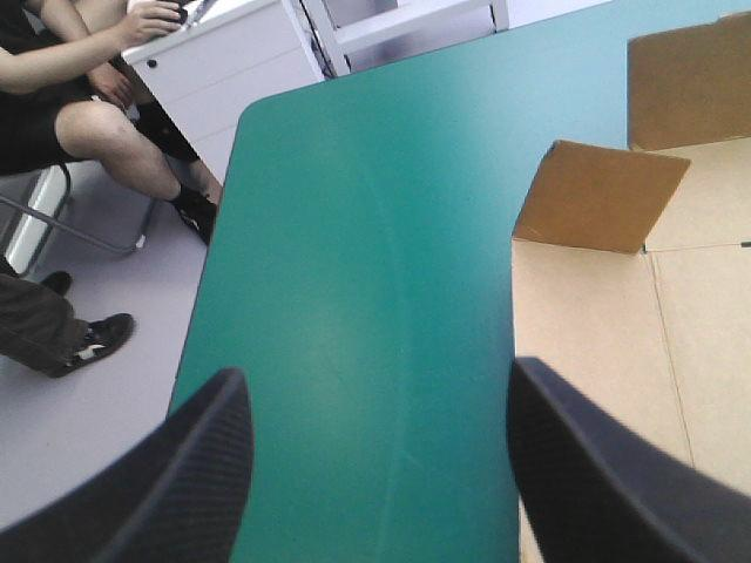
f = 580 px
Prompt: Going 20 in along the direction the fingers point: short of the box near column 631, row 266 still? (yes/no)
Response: No

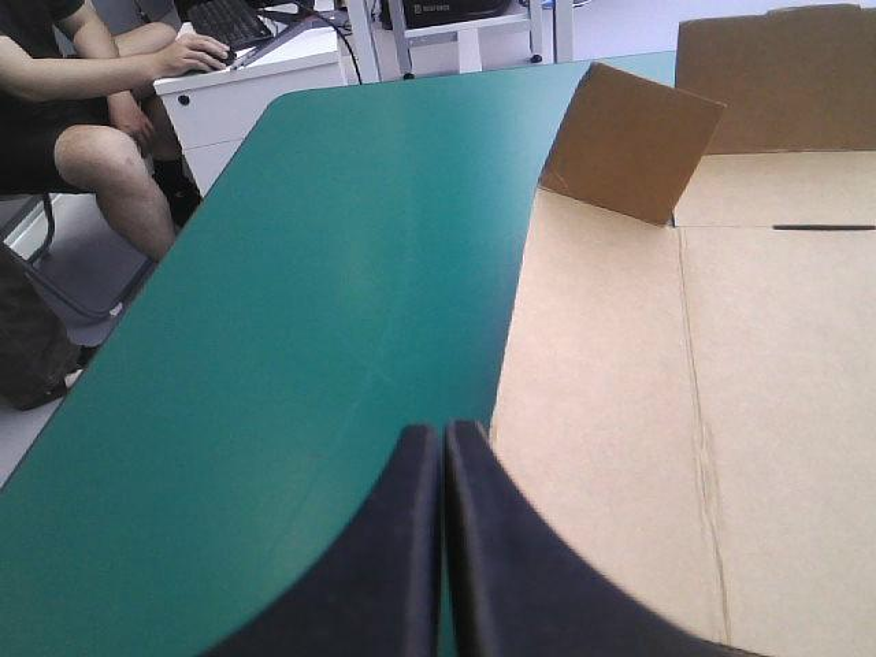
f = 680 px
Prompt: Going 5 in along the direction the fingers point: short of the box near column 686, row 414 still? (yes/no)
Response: Yes

